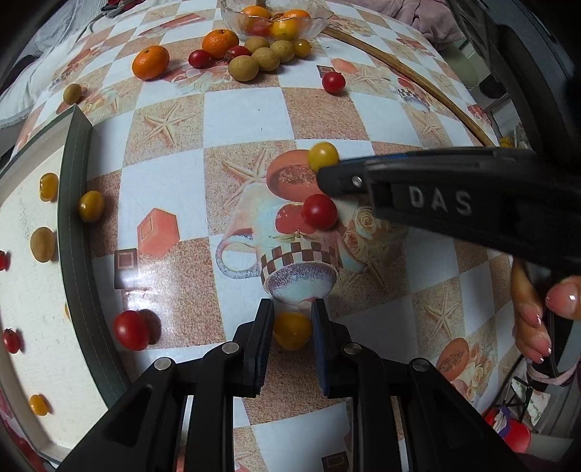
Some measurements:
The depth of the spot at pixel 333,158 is 132 millimeters.
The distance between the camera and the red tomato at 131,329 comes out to 94 millimeters.
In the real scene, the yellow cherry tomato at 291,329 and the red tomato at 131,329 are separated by 90 millimeters, point to point.
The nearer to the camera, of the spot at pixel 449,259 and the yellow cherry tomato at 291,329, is the yellow cherry tomato at 291,329.
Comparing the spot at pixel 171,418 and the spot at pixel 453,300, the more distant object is the spot at pixel 453,300.
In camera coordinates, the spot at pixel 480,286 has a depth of 168 millimeters.
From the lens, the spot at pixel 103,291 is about 107 millimeters away.
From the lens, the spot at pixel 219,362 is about 68 millimeters away.
